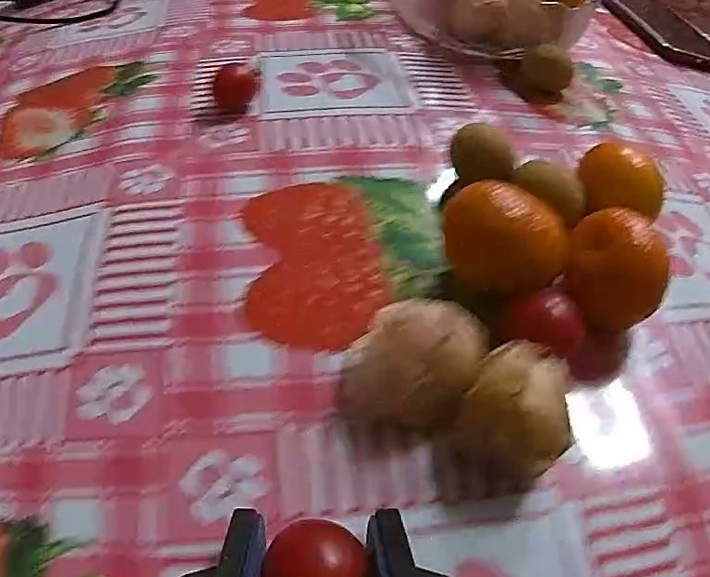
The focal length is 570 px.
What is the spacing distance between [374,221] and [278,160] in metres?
0.049

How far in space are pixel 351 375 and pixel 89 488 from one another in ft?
0.241

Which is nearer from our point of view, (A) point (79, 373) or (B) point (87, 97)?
(A) point (79, 373)

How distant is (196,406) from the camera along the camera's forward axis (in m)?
0.140

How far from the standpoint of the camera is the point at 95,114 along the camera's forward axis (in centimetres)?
23.8

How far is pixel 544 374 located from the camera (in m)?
0.125

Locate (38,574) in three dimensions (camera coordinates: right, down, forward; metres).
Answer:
(-0.074, 0.064, 0.106)

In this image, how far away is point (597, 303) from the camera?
6.08 inches

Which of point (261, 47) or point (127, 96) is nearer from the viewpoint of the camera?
point (127, 96)

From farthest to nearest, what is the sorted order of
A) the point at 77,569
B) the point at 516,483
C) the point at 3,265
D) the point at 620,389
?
the point at 3,265, the point at 620,389, the point at 516,483, the point at 77,569

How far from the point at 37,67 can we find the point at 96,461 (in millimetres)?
261

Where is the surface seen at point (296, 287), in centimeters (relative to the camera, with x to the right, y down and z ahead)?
(-1.7, -0.1, 16.9)

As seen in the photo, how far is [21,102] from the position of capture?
0.251 meters

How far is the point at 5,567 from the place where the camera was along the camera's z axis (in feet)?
0.347

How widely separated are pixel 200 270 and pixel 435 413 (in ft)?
0.279

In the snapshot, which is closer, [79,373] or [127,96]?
[79,373]

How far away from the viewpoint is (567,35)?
274 mm

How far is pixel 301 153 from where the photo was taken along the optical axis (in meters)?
0.217

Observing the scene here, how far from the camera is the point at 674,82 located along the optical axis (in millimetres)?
318

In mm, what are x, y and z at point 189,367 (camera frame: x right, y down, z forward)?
(-44, 21, 148)

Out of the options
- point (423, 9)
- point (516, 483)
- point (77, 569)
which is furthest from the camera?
point (423, 9)

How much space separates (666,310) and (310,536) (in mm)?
143

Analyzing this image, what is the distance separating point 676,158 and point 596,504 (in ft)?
0.639
